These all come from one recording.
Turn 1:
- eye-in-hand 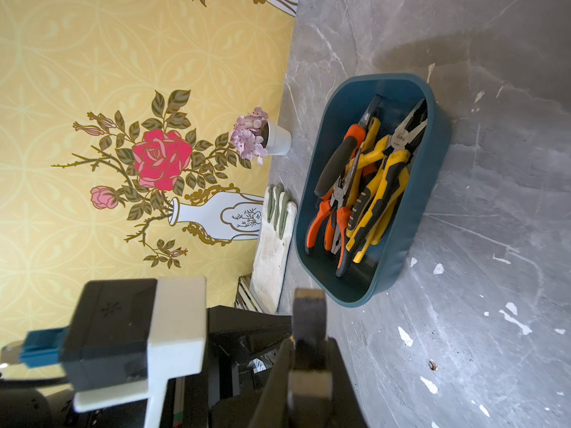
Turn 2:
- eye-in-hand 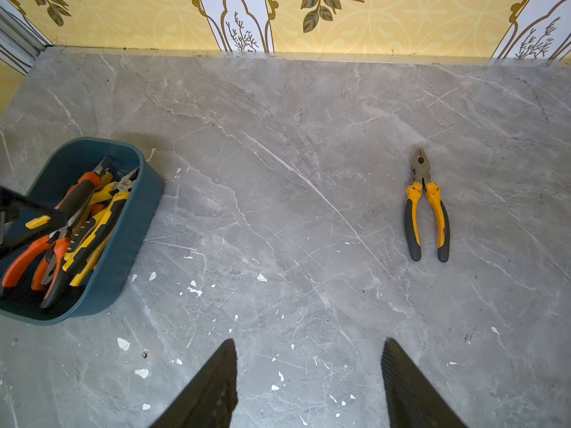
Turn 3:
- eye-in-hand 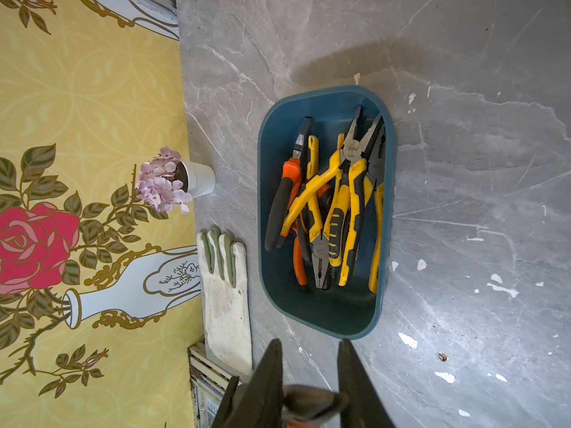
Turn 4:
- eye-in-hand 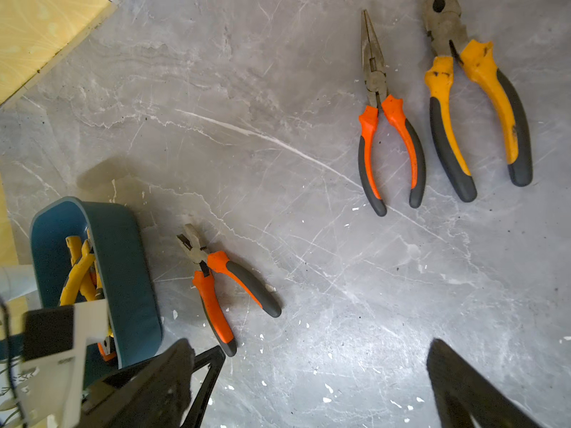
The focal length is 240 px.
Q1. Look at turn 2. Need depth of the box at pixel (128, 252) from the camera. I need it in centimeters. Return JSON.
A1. {"result_cm": 37.4}

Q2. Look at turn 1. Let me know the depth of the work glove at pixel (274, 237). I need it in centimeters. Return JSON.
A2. {"result_cm": 54.5}

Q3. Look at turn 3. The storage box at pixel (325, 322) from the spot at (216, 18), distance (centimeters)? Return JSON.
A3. {"result_cm": 47.9}

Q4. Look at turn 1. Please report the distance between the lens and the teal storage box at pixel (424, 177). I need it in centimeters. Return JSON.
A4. {"result_cm": 23.2}

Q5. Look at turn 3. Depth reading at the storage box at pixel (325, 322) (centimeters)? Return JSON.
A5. {"result_cm": 26.9}

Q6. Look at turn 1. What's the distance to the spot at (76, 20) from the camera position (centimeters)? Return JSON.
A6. {"result_cm": 43.6}

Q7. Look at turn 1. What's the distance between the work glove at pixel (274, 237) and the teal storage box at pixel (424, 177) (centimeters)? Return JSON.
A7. {"result_cm": 36.2}

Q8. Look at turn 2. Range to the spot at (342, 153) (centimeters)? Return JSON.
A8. {"result_cm": 40.3}

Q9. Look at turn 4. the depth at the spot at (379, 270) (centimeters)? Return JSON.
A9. {"result_cm": 22.8}

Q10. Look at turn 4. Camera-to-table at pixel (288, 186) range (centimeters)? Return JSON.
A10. {"result_cm": 26.5}

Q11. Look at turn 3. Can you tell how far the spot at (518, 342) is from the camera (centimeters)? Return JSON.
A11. {"result_cm": 21.0}

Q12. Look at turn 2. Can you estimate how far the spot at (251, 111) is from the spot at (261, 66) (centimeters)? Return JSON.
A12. {"result_cm": 11.2}

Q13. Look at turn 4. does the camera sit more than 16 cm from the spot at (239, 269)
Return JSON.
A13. {"result": true}

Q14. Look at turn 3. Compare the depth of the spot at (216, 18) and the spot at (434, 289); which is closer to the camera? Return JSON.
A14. {"result": "spot at (434, 289)"}

